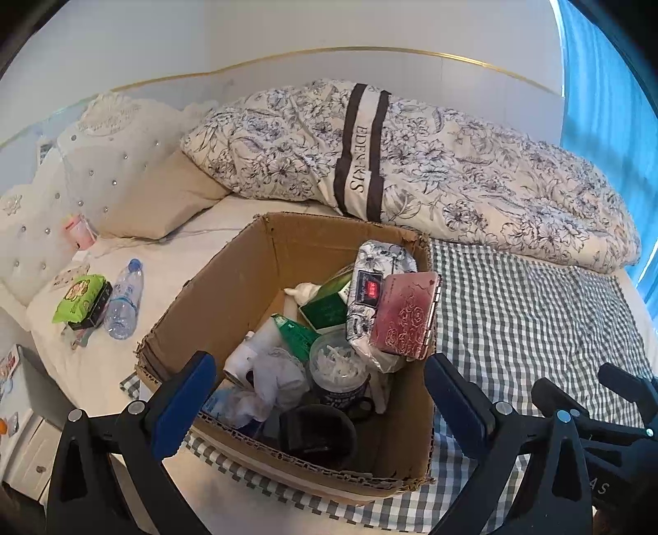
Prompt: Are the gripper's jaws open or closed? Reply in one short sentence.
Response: The gripper's jaws are open.

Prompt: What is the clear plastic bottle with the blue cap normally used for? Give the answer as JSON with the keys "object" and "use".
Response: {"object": "plastic bottle", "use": "holding water or another drink"}

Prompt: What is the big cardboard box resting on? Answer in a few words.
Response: A checkered cloth on the bed

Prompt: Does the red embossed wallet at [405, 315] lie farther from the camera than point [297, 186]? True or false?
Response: false

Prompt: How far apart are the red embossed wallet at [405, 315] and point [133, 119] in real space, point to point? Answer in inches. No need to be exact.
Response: ~51 in

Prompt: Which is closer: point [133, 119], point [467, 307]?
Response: Pretty sure it's point [467, 307].

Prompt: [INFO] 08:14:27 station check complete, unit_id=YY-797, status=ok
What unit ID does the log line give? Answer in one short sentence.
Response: The unit ID in the log line is YY-797.

